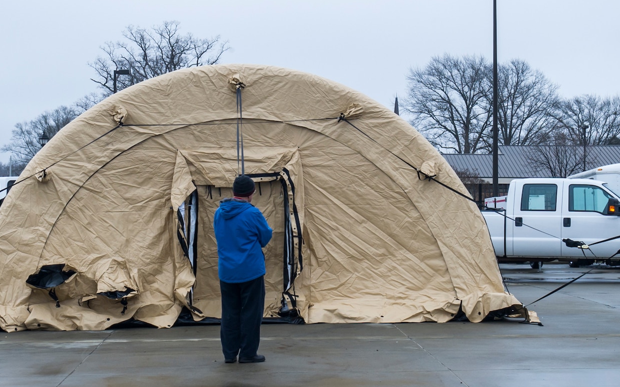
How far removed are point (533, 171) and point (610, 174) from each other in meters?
26.5

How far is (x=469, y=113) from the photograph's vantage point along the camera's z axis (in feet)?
179

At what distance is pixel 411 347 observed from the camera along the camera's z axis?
25.7ft

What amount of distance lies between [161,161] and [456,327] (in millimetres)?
4268

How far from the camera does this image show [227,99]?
9561 millimetres

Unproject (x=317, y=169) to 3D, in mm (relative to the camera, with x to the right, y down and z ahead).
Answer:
(90, -320, 9648)

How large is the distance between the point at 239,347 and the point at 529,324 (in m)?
4.11

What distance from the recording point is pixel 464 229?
956 centimetres

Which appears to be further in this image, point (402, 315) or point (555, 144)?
point (555, 144)

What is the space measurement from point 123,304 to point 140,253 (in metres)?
0.67

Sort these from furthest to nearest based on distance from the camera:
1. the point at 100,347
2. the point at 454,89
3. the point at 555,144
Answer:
the point at 454,89, the point at 555,144, the point at 100,347

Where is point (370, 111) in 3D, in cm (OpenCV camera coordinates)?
(78, -107, 959)

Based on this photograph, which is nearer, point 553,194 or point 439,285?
point 439,285

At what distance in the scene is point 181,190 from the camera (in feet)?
30.4

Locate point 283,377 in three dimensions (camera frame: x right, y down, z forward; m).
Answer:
(-0.23, 1.61, 6.47)

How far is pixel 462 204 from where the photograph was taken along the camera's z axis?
31.4 ft

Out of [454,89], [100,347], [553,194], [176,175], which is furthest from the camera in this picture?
[454,89]

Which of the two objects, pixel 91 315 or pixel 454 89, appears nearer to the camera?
pixel 91 315

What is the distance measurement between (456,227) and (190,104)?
380 cm

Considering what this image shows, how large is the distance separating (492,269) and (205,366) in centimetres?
423

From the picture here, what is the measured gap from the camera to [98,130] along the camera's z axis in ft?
30.9

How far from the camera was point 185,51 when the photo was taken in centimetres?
4488

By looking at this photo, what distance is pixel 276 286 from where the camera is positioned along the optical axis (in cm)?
981
